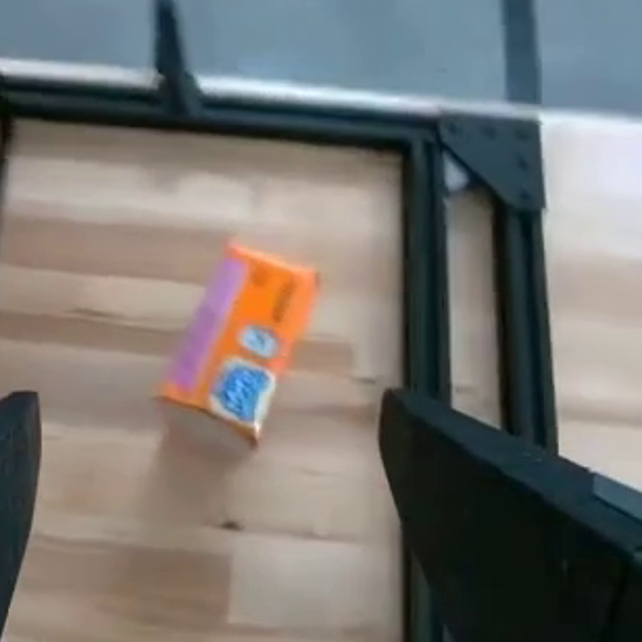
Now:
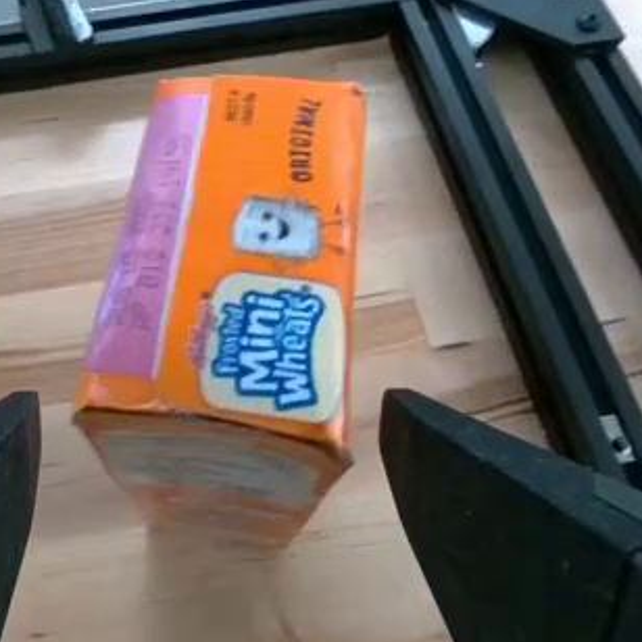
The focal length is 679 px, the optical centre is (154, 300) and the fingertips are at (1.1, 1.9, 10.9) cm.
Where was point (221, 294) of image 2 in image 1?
[227, 364]
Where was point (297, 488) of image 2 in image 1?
[240, 448]
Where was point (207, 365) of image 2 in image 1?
[214, 393]
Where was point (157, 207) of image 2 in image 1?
[210, 315]
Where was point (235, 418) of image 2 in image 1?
[219, 417]
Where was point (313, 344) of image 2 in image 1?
[259, 397]
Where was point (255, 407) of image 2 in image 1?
[229, 415]
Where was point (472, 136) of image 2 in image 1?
[424, 250]
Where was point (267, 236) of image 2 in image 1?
[253, 343]
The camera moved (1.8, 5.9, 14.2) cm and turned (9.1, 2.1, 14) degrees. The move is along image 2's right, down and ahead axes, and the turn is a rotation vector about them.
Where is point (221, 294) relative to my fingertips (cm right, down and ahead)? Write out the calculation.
In image 1: (227, 364)
Lens distortion: small
Corrected for the turn = (227, 364) rotated by (-9.1, -2.1, -14) degrees = (231, 457)
Shift in y = 457 - 294 = 163 px
Pixels from centre = 457 - 300 = 157 px
Depth = (focal length * move down - pixels from centre * move ahead) / shift = (679 * 5.9 - 157 * 14.2) / 163 = (4006.1 - 2229.4) / 163 = 1776.7 / 163 = 10.9 cm
Right of the camera = (x - centre x) * depth / focal length = (221 - 154) * 10.9 / 679 = 1.1 cm
Down from the camera = (y - centre y) * depth / focal length = (294 - 300) * 10.9 / 679 = -0.1 cm
From the fingertips = (right, down, depth) - fingertips = (1.1, -0.1, 10.9) - (1.1, 1.9, 10.9) = (0.0, -2.0, 0.0) cm
Between the fingers? no
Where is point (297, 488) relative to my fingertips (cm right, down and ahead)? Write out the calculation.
In image 1: (240, 448)
Lens distortion: small
Corrected for the turn = (240, 448) rotated by (-9.1, -2.1, -14) degrees = (266, 540)
Shift in y = 540 - 488 = 52 px
Pixels from centre = 540 - 300 = 240 px
Depth = (focal length * move down - pixels from centre * move ahead) / shift = (679 * 5.9 - 240 * 14.2) / 52 = (4006.1 - 3408) / 52 = 598.1 / 52 = 11.5 cm
Right of the camera = (x - centre x) * depth / focal length = (297 - 154) * 11.5 / 679 = 2.4 cm
Down from the camera = (y - centre y) * depth / focal length = (488 - 300) * 11.5 / 679 = 3.2 cm
From the fingertips = (right, down, depth) - fingertips = (2.4, 3.2, 11.5) - (1.1, 1.9, 10.9) = (1.3, 1.3, 0.6) cm
Between the fingers? maybe
